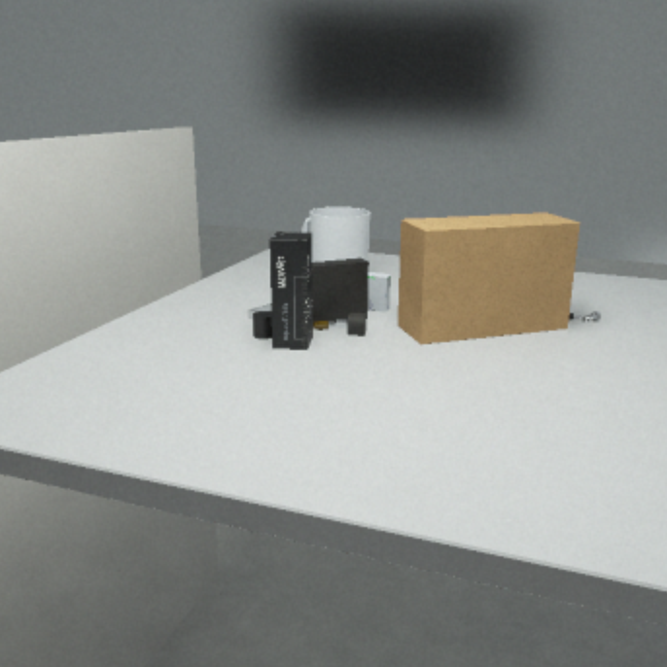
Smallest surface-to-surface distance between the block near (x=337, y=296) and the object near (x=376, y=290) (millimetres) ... 21
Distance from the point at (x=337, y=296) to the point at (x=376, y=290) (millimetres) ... 78
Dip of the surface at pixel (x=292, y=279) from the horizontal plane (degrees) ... 90
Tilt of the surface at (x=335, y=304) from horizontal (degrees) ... 90
